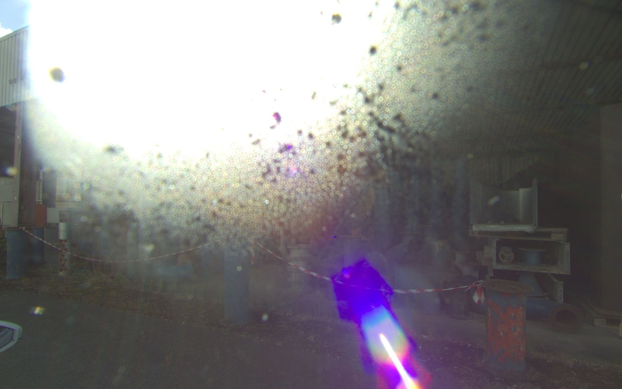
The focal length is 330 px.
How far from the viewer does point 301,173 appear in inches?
825

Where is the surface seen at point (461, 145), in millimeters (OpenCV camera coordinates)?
(7068, -2194, 15460)

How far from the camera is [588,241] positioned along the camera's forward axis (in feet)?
16.5

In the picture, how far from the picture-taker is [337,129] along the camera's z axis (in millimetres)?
13777

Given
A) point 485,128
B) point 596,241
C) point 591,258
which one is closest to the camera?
point 596,241

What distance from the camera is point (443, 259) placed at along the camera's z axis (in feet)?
20.5

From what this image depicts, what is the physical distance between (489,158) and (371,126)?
731cm

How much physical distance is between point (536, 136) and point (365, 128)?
7.11 metres

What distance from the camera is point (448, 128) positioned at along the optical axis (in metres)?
13.3

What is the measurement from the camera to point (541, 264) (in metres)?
4.52

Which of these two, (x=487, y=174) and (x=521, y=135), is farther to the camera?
(x=487, y=174)

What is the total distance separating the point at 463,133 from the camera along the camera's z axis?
542 inches

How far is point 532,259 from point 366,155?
14.1 metres

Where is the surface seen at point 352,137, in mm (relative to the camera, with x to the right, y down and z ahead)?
(1898, -2531, 15157)

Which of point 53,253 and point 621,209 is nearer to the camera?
point 621,209

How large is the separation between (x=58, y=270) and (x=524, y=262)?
9.09 meters

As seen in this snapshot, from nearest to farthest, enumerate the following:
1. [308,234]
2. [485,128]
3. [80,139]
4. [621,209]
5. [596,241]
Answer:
1. [621,209]
2. [596,241]
3. [308,234]
4. [485,128]
5. [80,139]

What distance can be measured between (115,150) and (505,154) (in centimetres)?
2186

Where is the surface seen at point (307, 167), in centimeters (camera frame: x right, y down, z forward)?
(-21, -165, 2077)

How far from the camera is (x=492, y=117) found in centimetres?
1187

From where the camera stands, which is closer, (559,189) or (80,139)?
(559,189)

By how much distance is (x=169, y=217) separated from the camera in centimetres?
690

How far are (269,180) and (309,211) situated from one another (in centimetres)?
723
